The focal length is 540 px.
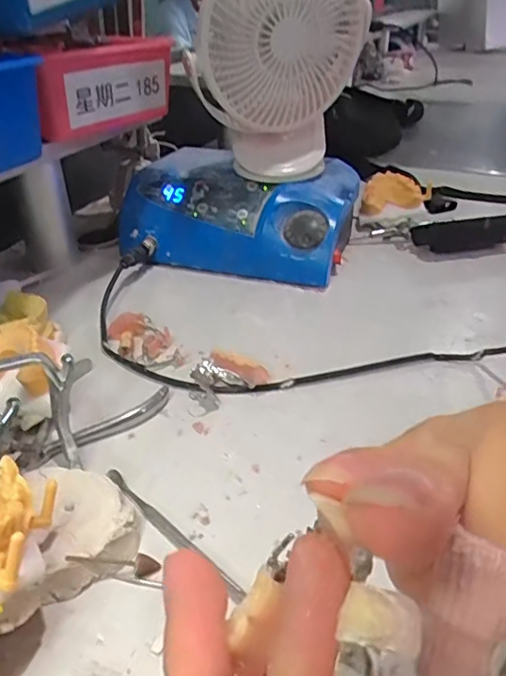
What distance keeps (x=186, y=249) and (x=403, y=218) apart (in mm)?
265

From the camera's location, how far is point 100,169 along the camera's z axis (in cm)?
72.2

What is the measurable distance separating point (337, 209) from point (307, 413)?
0.871 feet

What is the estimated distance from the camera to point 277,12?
1.520 feet

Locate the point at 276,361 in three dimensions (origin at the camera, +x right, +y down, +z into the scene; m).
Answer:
(0.018, 0.018, 0.418)

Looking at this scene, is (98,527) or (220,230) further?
(220,230)

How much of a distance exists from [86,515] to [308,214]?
348 millimetres

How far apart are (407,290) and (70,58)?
352 mm

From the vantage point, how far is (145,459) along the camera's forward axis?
1.080ft

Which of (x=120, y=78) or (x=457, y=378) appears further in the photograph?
(x=120, y=78)

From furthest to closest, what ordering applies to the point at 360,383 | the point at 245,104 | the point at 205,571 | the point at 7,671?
the point at 245,104 > the point at 360,383 > the point at 7,671 > the point at 205,571

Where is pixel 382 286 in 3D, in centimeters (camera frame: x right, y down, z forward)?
(12.5, -5.0, 52.3)

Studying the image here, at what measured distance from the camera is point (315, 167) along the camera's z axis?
0.543 m

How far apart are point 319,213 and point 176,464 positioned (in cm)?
29.8

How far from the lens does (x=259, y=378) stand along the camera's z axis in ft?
1.260

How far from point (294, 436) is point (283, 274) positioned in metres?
0.216

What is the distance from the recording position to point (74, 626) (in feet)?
0.796

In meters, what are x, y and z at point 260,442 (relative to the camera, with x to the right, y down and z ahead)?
(0.005, 0.065, 0.340)

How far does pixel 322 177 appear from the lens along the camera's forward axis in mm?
559

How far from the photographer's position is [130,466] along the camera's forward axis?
32.3 cm

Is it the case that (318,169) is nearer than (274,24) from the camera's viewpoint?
No

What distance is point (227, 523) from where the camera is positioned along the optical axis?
288mm

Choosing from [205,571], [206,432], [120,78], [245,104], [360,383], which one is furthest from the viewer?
[245,104]
